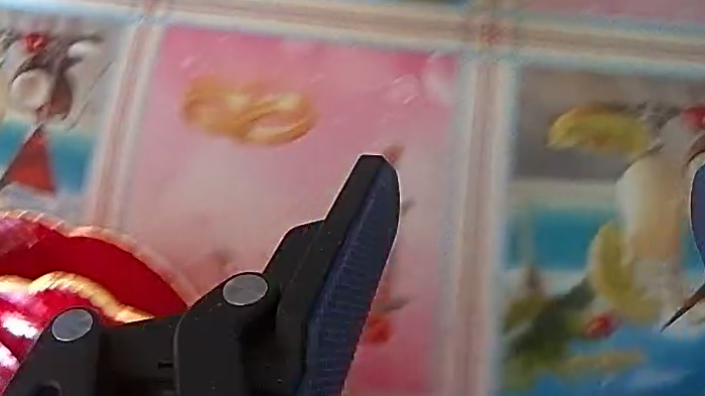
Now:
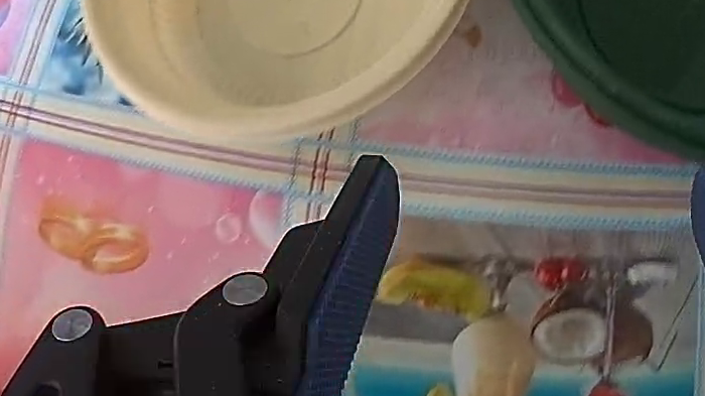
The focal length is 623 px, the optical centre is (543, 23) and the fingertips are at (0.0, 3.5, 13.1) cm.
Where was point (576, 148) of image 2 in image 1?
out of view
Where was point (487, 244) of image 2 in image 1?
[642, 93]
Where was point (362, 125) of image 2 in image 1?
out of view
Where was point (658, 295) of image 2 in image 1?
out of view
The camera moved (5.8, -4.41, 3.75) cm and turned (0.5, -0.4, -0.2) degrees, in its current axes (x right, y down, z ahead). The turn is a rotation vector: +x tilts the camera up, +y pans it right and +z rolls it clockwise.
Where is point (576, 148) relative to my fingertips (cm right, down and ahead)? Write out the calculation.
In image 1: out of view, so can't triangulate
Depth: about 21.6 cm
Right of the camera = (x - centre x) * depth / focal length = (576 - 543) * 21.6 / 623 = 1.1 cm
Down from the camera = (y - centre y) * depth / focal length = (148 - 23) * 21.6 / 623 = 4.3 cm
Offset = (right, down, depth) - fingertips = (1.1, 4.3, 21.6) - (0.0, 3.5, 13.1) = (1.1, 0.8, 8.5) cm
If I closed now, would that point be between the fingertips? no
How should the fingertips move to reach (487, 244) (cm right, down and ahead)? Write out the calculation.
In image 1: (642, 93)
Lens distortion: small
Without the rotation = (642, 93) rotated by (-0.5, 0.4, 0.2) degrees = (646, 99)
Shift in x = 646 - 487 = 159 px
Pixels from centre = 646 - 543 = 103 px
Depth = (focal length * move right - pixels from centre * move ahead) / shift = (623 * 5.8 - 103 * 3.75) / 159 = (3613.4 - 386.25) / 159 = 3227.15 / 159 = 20.3 cm
Right of the camera: about -1.9 cm
Down from the camera: about 7.5 cm
Offset = (right, down, depth) - fingertips = (-1.9, 7.5, 20.3) - (0.0, 3.5, 13.1) = (-1.9, 4.0, 7.2) cm
If I closed now, would that point be between the fingertips? no
